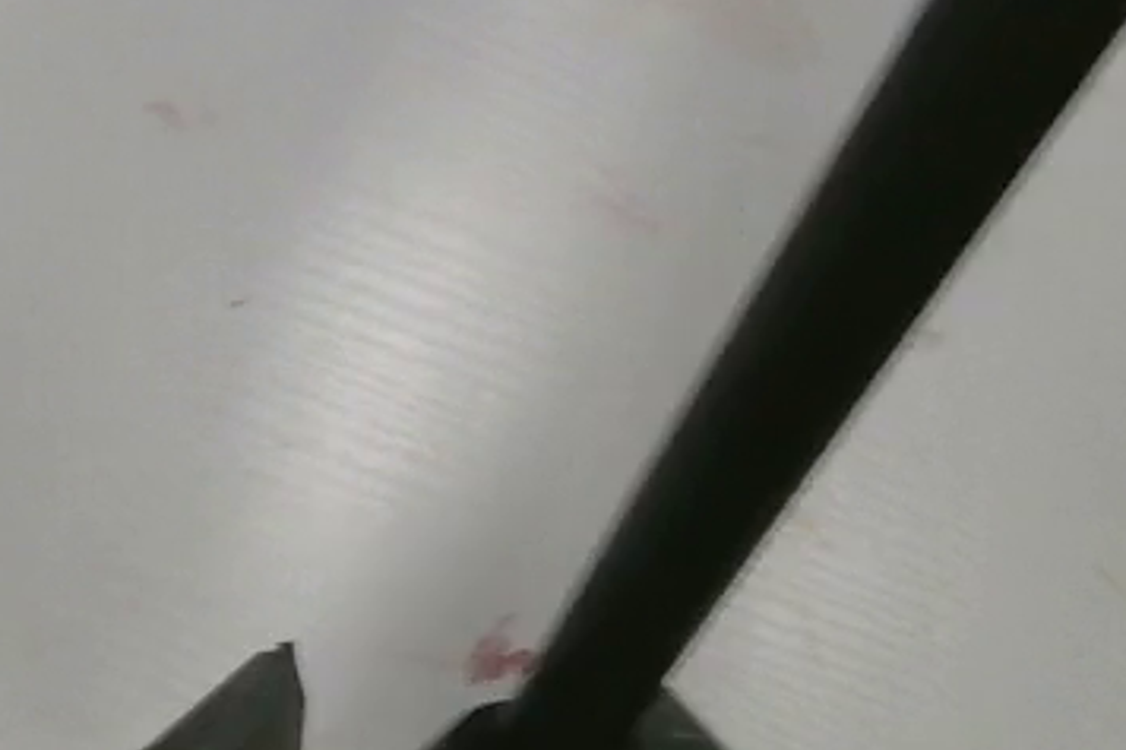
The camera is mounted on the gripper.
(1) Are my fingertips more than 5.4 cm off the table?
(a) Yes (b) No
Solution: a
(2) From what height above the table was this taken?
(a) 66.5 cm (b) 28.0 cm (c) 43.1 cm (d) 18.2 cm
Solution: b
